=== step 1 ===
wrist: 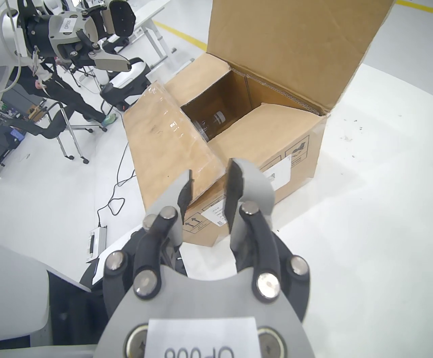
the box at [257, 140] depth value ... 20 cm
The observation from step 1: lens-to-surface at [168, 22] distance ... 327 cm
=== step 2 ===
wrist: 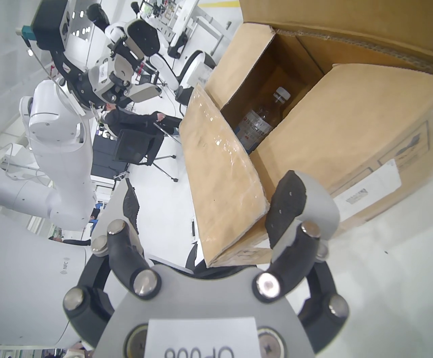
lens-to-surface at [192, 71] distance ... 196 cm
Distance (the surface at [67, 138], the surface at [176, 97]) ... 210 cm
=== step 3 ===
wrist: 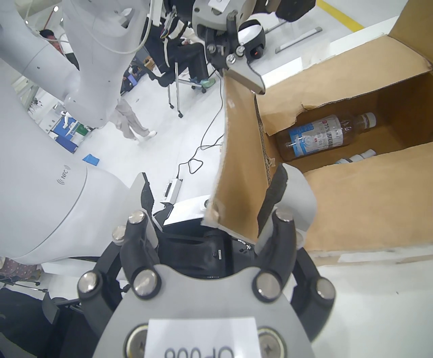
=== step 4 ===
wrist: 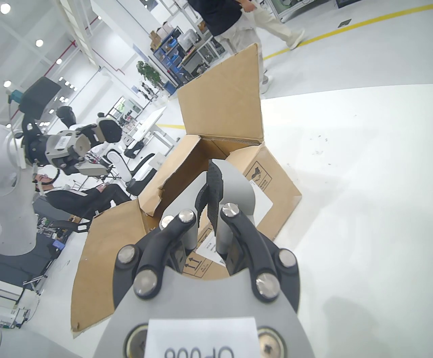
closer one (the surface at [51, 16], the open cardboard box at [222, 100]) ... The open cardboard box at [222, 100]
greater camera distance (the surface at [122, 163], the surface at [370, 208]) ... The surface at [122, 163]
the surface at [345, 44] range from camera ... 135 cm
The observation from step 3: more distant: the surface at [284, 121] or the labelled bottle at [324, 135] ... The labelled bottle at [324, 135]
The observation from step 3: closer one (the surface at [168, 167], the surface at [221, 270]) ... The surface at [221, 270]
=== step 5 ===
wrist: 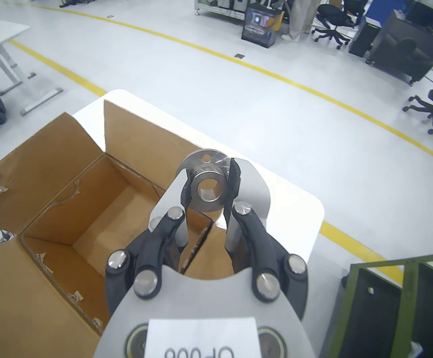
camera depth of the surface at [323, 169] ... 126 cm
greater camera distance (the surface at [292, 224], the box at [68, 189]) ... The surface at [292, 224]
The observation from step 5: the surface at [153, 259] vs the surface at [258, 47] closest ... The surface at [153, 259]
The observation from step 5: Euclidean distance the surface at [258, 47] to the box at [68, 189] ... 288 cm
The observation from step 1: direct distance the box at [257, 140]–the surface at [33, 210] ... 298 cm
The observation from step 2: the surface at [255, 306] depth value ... 5 cm
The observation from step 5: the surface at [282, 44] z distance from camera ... 241 cm
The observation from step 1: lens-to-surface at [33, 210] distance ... 195 cm
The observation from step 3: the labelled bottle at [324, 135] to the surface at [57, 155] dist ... 49 cm
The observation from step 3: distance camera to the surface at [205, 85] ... 216 cm
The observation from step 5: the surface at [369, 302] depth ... 70 cm
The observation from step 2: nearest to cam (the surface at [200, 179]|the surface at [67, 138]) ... The surface at [200, 179]
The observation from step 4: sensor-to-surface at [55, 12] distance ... 432 cm
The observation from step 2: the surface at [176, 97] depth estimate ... 218 cm
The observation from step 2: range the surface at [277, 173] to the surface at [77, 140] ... 38 cm
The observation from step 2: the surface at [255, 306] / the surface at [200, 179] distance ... 19 cm
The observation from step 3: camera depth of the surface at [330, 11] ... 159 cm
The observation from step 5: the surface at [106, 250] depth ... 41 cm
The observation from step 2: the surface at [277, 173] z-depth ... 15 cm
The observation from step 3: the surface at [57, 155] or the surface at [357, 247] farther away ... The surface at [57, 155]
